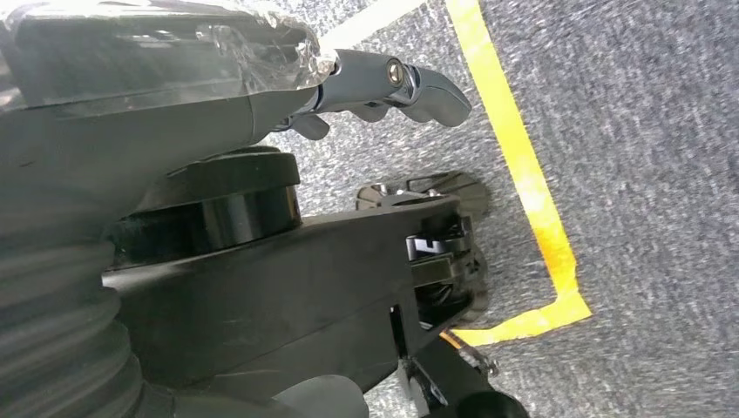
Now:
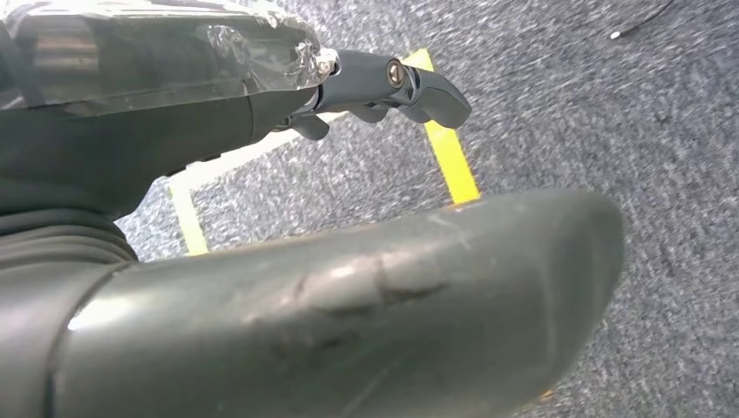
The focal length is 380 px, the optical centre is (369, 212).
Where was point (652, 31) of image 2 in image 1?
out of view
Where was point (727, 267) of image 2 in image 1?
out of view
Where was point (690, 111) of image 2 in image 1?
out of view
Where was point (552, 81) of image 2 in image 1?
out of view
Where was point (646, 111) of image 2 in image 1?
out of view
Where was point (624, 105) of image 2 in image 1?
out of view
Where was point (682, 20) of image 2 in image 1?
out of view
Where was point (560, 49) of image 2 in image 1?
out of view
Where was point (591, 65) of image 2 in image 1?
out of view
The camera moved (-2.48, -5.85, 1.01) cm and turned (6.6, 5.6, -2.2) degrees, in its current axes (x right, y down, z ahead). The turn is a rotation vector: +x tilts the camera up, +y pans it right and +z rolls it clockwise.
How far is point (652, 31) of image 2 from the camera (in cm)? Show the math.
In image 1: out of view, so can't triangulate
Depth by eye ≈ 39.0 cm
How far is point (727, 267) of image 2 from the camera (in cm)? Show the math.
In image 1: out of view, so can't triangulate
Depth by eye ≈ 39.1 cm
